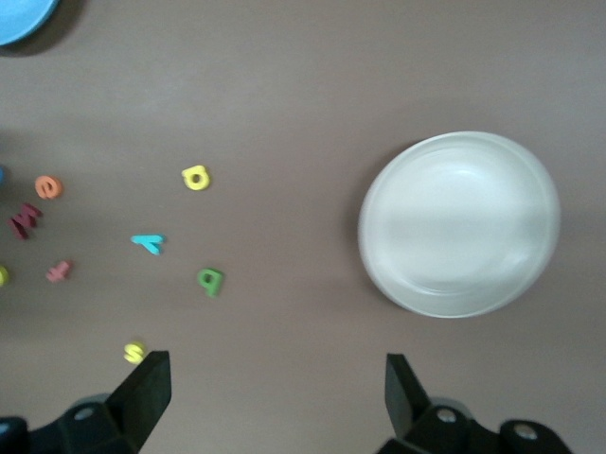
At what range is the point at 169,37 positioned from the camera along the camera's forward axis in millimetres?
379

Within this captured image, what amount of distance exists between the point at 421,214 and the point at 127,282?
1.163 feet

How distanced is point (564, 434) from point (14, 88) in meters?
0.762

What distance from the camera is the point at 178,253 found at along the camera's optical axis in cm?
43.0

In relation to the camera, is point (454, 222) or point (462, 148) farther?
point (454, 222)

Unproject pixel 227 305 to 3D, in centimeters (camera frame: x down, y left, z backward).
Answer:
(9.4, 9.4, -44.1)

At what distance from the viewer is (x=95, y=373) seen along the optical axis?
1.558ft

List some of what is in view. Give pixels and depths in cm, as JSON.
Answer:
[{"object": "beige plate", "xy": [459, 224], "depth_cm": 39.6}]

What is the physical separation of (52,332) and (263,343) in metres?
0.273

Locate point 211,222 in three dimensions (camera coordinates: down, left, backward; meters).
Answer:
(-0.007, 0.107, -0.419)

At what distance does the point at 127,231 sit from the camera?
42.8 cm

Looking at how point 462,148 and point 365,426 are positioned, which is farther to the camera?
point 365,426

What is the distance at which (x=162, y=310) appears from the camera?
1.472ft

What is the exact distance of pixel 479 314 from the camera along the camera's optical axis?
1.306 ft

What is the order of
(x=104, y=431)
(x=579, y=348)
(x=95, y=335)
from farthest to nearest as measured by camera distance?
1. (x=95, y=335)
2. (x=579, y=348)
3. (x=104, y=431)

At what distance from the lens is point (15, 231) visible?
434 mm

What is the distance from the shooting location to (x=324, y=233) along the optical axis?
413mm

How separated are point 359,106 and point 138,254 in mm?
304
